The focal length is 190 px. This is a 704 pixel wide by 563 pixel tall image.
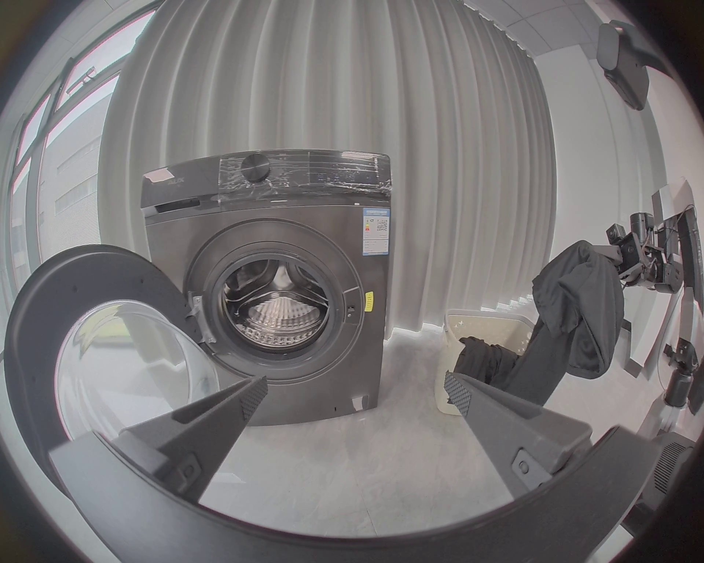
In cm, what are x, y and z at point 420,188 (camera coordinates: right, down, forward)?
(35.0, -47.9, 88.4)

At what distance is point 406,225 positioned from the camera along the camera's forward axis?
0.97 meters

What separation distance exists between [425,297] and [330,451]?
0.89 m

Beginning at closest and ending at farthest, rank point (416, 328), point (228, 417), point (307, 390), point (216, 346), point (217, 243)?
point (228, 417) < point (217, 243) < point (216, 346) < point (307, 390) < point (416, 328)

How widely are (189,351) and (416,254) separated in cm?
101.7

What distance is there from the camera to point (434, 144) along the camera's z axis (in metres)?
0.78

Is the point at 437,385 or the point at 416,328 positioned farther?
the point at 416,328

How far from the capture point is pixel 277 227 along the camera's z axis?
378 mm

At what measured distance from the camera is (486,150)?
2.884 ft

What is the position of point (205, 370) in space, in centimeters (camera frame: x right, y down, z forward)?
(-27.3, 16.4, 28.0)

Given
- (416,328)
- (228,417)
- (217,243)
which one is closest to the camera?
(228,417)

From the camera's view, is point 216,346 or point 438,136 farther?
point 438,136

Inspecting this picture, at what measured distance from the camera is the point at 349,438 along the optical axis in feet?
1.77

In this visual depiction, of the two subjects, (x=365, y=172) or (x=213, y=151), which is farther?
(x=213, y=151)

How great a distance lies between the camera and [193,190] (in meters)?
0.29

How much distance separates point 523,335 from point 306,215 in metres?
0.89

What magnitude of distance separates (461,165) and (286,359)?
120.8cm

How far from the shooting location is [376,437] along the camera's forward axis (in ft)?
1.77

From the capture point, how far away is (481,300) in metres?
1.25

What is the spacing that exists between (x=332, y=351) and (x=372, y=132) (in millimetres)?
940

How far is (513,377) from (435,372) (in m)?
0.45

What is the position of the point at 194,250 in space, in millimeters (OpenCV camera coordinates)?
(-345, -68, 342)

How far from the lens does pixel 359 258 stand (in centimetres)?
44.1
